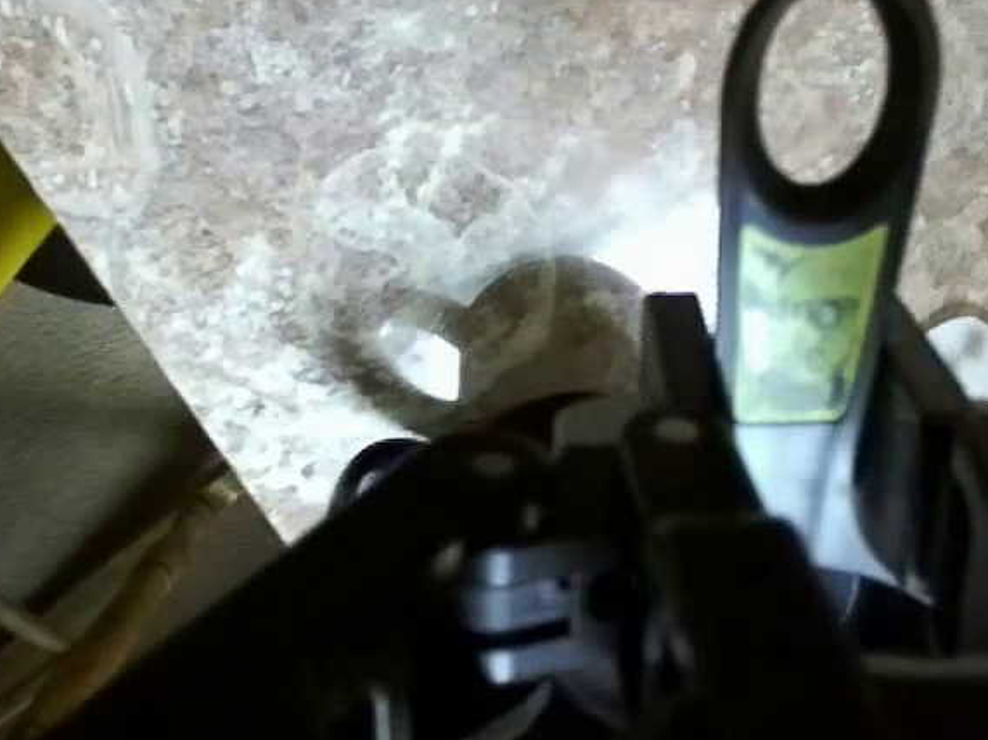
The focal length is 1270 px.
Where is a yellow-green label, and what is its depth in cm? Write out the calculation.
Position in the image: (800, 280)
Edge pixels: (736, 324), (864, 325)
Span in pixels = √((864 - 736)² + (325 - 324)²) = 128 px
Actual span ≈ 1.5 cm
Distance from the camera = focal length · actual span / span in pixels = 1270 · 1.5 / 128 = 14.9 cm
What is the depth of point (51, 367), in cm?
101.8
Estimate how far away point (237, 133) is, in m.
0.353
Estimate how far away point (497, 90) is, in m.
0.350
